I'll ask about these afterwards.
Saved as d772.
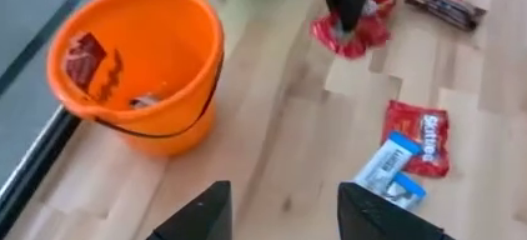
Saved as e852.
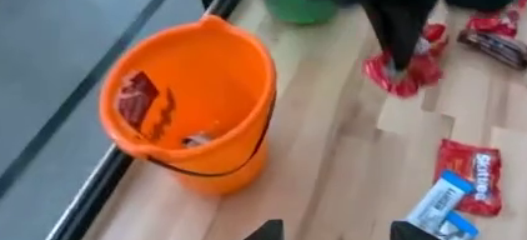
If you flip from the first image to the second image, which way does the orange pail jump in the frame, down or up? Down.
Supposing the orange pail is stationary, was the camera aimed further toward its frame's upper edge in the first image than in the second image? No.
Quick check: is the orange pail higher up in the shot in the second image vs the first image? No.
